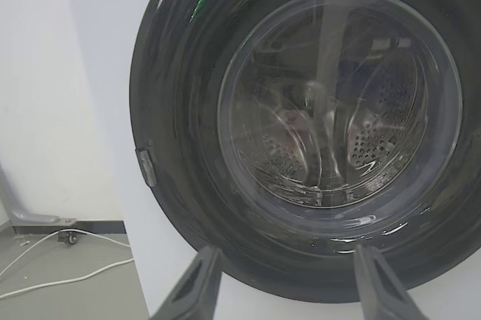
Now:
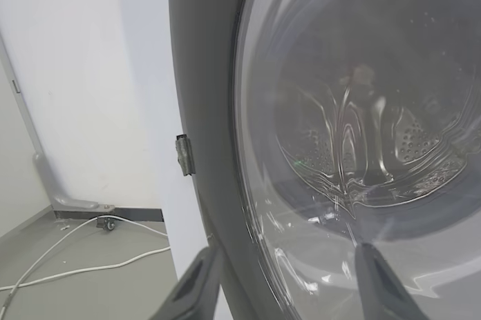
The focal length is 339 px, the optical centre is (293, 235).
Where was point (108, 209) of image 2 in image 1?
[69, 222]
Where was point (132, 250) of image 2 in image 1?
[96, 263]
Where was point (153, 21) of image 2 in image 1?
[110, 46]
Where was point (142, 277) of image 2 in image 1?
[106, 289]
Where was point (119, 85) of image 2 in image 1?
[78, 100]
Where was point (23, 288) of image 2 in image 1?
out of view
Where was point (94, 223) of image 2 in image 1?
[55, 237]
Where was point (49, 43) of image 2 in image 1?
[5, 58]
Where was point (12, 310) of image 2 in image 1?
out of view
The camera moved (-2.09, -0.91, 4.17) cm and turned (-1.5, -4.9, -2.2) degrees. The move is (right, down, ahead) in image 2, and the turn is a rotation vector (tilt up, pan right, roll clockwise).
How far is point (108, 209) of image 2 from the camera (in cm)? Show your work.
Match in image 1: (69, 222)
Lens distortion: small
Without the rotation = (69, 222) rotated by (1.5, 4.9, 2.2) degrees = (109, 206)
Parallax in y = 206 - 209 = -3 px, too small to triangulate
Estimated depth: about 115.1 cm
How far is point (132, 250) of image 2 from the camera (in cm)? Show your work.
Match in image 1: (96, 263)
Lens distortion: small
Without the rotation = (96, 263) rotated by (1.5, 4.9, 2.2) degrees = (133, 246)
Parallax in y = 246 - 250 = -4 px, too small to triangulate
Estimated depth: about 104.6 cm
